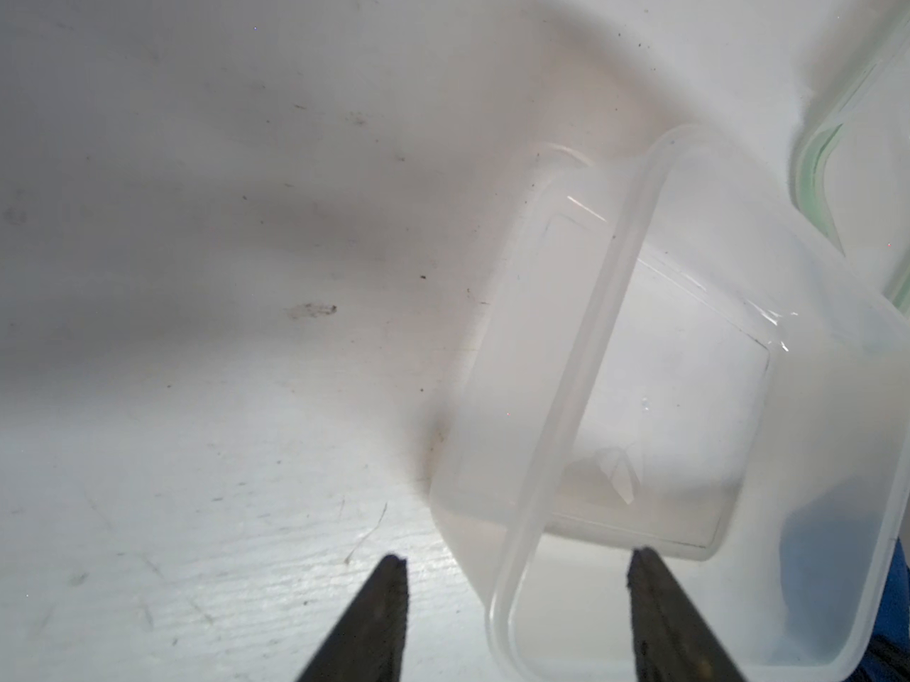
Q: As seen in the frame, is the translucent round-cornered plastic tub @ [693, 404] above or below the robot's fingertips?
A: Above.
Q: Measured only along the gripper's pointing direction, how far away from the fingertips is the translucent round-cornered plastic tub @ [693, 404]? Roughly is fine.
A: Approximately 5 in.
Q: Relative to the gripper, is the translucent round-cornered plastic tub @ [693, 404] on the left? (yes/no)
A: No.
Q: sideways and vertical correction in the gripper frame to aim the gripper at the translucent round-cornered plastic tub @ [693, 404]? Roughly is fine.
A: 3 in right, then 2 in down.
